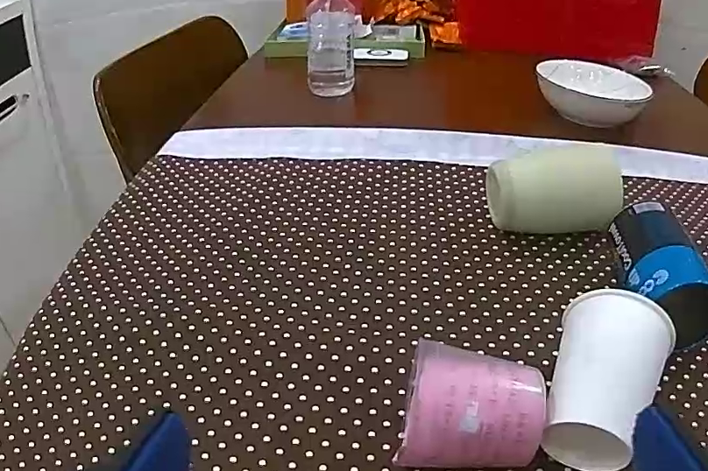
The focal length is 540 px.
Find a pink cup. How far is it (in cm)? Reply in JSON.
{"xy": [470, 415], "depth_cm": 25.5}
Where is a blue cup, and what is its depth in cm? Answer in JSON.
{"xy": [667, 275], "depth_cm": 33.5}
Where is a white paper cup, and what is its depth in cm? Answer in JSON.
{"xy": [605, 380], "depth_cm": 26.9}
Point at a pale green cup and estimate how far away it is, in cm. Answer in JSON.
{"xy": [553, 192], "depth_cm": 43.2}
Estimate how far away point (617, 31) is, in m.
0.955
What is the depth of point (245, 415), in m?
0.310
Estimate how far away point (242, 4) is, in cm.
110.2
